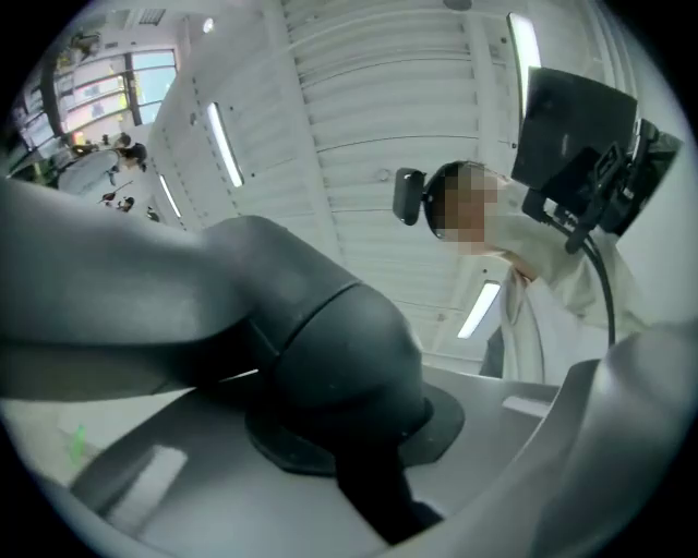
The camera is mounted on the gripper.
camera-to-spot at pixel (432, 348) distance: 3.3 metres
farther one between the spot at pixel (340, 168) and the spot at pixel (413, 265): The spot at pixel (413, 265)
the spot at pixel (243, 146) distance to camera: 1.7 metres
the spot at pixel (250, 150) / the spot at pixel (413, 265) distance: 2.8 metres
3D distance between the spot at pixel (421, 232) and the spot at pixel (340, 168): 1.2 metres
